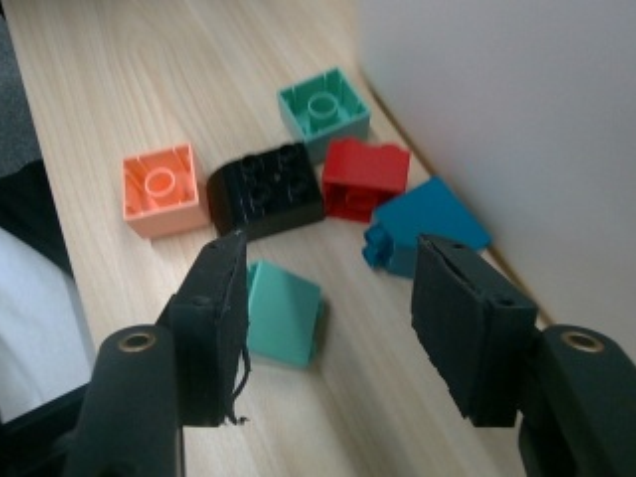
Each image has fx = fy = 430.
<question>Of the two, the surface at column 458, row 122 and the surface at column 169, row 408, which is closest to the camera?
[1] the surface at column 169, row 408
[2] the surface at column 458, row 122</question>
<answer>[1]</answer>
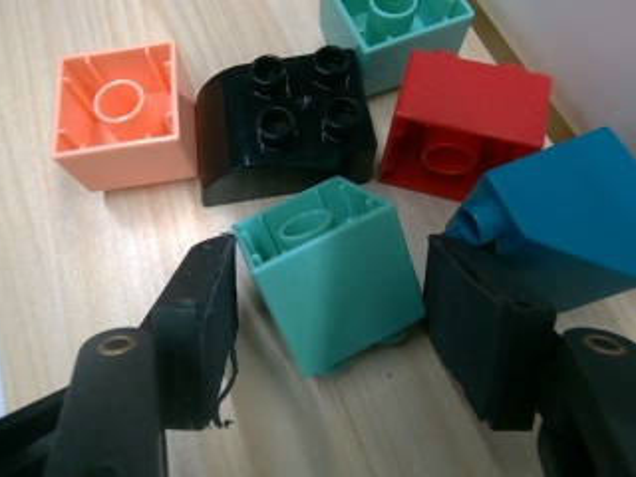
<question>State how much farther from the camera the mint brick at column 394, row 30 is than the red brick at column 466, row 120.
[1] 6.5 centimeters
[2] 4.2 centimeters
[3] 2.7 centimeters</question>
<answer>[3]</answer>
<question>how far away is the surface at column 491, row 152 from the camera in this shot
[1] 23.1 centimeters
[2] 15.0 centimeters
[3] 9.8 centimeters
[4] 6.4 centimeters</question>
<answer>[3]</answer>
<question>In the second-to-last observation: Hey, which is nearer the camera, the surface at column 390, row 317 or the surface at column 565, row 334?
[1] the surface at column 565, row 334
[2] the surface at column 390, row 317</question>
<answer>[1]</answer>
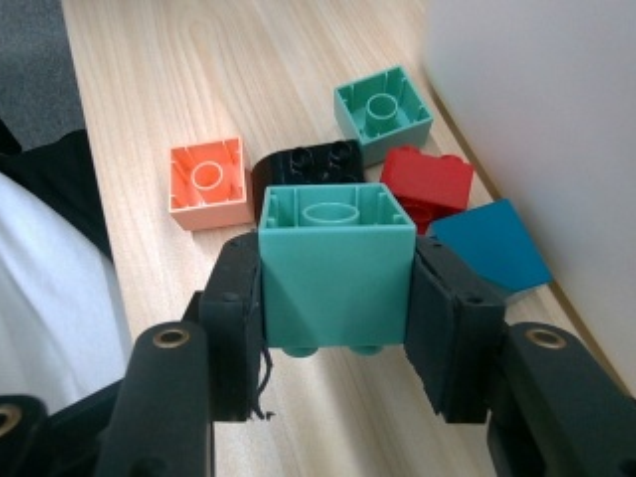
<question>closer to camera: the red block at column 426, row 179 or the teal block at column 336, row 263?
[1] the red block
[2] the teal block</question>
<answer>[2]</answer>
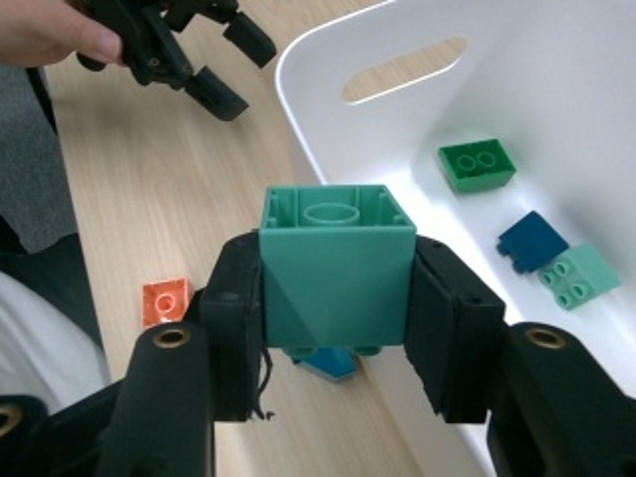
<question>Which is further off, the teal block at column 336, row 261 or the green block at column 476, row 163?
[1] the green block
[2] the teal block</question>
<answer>[1]</answer>
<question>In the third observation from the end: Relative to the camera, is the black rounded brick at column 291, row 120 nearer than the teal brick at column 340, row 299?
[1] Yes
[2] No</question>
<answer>[2]</answer>
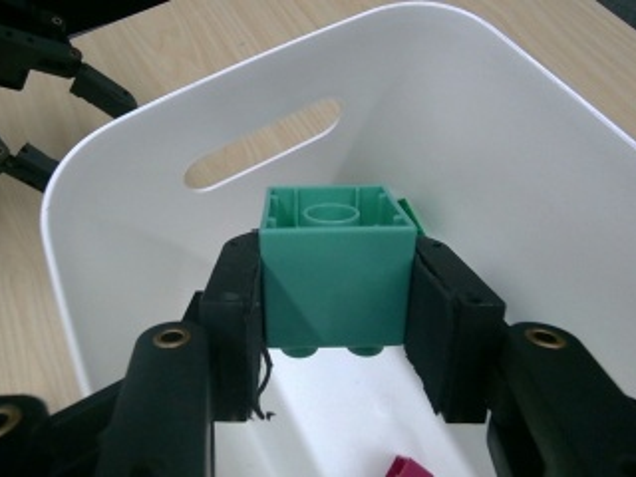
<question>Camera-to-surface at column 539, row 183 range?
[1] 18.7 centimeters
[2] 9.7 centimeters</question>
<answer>[1]</answer>
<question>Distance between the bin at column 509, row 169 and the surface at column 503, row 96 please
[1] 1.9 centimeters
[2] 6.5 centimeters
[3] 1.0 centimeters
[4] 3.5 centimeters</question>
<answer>[4]</answer>
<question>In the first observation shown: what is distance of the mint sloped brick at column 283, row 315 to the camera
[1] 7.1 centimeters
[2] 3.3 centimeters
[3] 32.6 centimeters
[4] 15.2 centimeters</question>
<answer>[4]</answer>
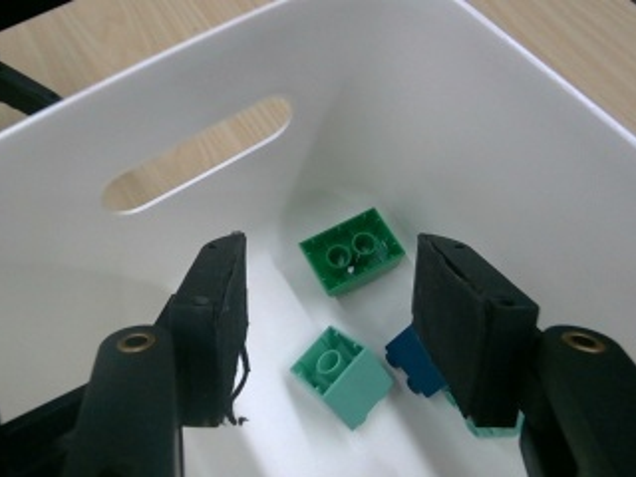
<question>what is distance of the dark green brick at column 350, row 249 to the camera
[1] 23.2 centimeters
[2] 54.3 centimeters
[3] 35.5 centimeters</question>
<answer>[1]</answer>
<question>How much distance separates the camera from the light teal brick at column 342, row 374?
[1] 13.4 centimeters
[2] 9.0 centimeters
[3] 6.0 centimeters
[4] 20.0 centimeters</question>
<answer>[4]</answer>
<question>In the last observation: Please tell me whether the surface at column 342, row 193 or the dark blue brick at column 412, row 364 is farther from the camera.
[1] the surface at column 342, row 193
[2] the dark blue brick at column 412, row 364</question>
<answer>[1]</answer>
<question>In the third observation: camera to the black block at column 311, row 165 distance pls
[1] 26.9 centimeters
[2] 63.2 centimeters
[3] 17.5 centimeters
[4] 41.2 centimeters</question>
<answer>[3]</answer>
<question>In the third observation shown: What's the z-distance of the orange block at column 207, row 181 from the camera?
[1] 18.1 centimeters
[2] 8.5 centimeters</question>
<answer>[1]</answer>
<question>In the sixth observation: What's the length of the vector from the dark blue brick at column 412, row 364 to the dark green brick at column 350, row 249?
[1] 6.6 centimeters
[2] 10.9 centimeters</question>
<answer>[1]</answer>
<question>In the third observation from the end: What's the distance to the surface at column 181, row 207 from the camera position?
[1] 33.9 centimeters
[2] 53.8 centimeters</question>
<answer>[1]</answer>
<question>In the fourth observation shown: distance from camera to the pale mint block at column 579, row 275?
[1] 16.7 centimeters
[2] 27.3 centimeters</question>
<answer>[2]</answer>
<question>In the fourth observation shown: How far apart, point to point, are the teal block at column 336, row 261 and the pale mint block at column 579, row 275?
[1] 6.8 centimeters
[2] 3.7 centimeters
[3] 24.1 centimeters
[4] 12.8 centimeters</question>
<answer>[3]</answer>
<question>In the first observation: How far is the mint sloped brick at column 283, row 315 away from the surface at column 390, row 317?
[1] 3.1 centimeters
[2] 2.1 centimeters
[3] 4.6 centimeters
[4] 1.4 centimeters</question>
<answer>[3]</answer>
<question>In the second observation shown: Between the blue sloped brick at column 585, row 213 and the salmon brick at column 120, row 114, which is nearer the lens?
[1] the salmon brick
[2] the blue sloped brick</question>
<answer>[2]</answer>
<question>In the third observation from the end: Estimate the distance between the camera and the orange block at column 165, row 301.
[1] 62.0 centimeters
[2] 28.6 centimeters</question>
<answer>[2]</answer>
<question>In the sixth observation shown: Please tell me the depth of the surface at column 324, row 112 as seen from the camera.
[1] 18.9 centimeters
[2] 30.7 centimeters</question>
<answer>[1]</answer>
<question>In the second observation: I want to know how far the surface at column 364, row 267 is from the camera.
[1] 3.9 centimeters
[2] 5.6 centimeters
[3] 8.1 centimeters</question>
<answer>[3]</answer>
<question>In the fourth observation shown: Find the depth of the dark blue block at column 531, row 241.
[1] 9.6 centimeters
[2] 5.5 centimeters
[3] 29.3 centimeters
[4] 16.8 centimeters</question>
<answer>[3]</answer>
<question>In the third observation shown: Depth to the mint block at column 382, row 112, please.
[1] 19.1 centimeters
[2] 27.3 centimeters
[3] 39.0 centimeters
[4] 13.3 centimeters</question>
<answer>[1]</answer>
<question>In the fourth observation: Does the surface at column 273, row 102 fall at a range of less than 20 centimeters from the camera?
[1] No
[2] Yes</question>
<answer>[1]</answer>
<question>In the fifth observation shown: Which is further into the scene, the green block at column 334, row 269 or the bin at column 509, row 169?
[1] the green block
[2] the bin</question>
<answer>[2]</answer>
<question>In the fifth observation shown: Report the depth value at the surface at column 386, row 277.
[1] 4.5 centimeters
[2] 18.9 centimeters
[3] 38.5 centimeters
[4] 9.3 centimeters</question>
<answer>[4]</answer>
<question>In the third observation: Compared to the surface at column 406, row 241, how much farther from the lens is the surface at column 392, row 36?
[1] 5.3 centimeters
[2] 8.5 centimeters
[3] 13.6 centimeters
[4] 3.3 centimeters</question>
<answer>[3]</answer>
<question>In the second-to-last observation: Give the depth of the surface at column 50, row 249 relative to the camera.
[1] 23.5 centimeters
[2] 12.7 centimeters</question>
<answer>[2]</answer>
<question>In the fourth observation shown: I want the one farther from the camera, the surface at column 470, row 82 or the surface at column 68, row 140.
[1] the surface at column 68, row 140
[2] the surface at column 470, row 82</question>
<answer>[1]</answer>
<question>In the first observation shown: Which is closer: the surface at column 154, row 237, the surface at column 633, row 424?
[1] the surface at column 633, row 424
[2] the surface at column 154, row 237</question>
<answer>[1]</answer>
